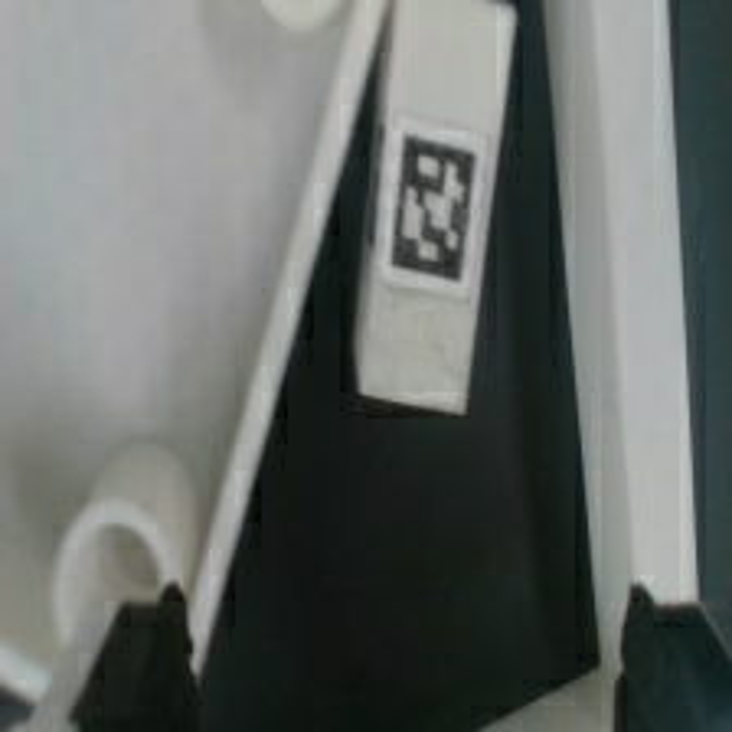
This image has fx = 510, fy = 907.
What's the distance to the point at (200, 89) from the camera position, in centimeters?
About 15.0 centimetres from the camera.
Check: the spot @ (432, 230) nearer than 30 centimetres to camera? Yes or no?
Yes
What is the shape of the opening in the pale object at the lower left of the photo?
The opening is round.
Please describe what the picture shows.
The picture shows a pale block bearing a black-and-white printed marker on a dark surface between long white edges, with dark gripper fingers at the bottom corners.
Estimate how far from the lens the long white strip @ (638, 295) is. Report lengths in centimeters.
I'd say 14.5 centimetres.
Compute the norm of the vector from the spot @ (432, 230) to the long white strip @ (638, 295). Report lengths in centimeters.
They're about 6.0 centimetres apart.
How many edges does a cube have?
Twelve edges
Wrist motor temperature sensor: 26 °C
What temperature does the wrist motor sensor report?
26 °C
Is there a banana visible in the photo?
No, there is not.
